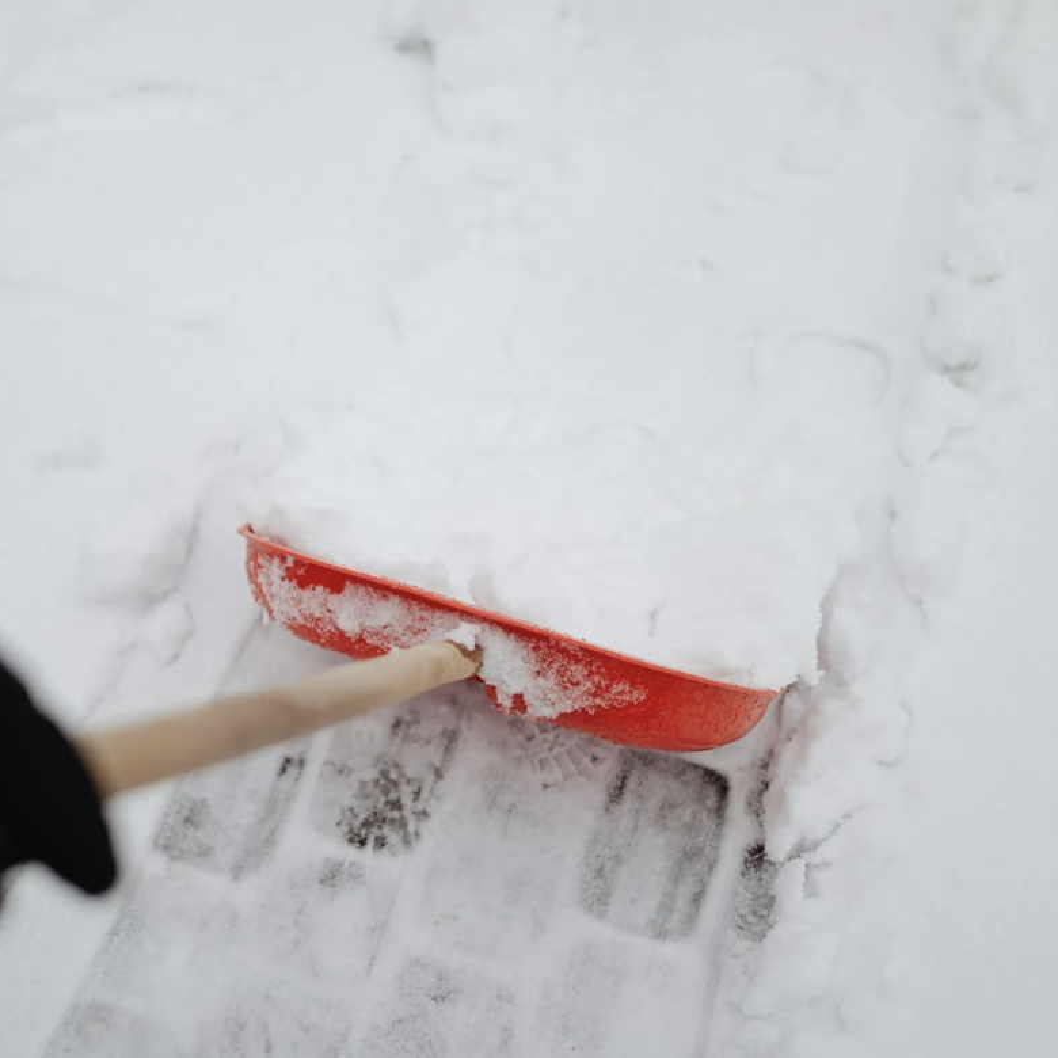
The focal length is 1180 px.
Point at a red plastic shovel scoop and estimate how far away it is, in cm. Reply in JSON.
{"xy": [539, 653], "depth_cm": 101.8}
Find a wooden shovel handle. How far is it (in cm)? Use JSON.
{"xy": [172, 743], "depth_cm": 65.0}
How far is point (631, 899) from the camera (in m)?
1.094
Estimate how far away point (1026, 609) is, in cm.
116.2
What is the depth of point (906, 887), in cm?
106.4
